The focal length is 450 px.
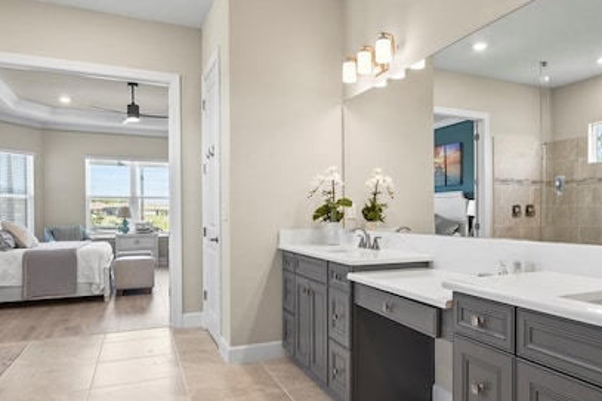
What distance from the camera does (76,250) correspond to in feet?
18.7

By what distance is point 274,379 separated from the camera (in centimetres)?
298

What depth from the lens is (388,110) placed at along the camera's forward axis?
3101 mm

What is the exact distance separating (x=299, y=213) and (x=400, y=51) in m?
1.40

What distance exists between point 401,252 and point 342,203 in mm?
627

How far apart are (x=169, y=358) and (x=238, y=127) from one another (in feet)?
5.95

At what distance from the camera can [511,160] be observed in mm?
2034

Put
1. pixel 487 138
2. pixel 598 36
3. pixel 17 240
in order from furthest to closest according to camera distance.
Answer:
pixel 17 240, pixel 487 138, pixel 598 36

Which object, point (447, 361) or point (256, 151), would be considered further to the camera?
point (256, 151)

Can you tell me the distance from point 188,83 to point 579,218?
3793 millimetres

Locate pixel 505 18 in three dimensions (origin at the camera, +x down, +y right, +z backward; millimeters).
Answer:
(-845, 952, -2006)

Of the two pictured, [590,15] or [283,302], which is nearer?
[590,15]

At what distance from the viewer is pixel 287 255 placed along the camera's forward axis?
3.29 meters

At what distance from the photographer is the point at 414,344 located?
2.44 meters

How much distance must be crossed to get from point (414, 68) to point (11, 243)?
5.31 m

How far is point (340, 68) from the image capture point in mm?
3656

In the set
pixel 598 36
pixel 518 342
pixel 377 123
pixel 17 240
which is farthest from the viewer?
pixel 17 240

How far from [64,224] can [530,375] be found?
916cm

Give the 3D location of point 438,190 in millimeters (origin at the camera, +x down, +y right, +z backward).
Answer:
(-60, 810, -2549)

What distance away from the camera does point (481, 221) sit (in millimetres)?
2208

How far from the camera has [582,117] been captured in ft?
5.60

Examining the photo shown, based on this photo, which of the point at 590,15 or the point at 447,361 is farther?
the point at 447,361

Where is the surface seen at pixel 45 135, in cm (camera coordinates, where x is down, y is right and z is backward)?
(-118, -459, -881)
